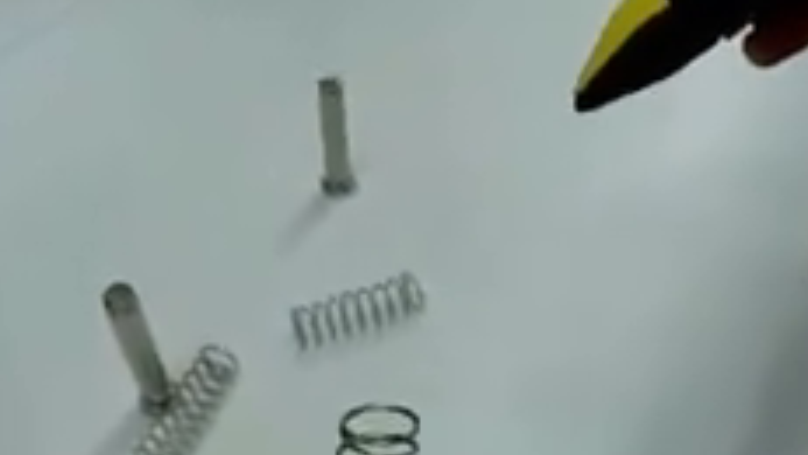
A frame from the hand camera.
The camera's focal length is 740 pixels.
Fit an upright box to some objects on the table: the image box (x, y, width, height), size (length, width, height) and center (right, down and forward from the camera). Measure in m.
- metal pin: [101, 284, 74, 132]; [0.011, 0.010, 0.058]; [-0.090, 0.046, 0.241] m

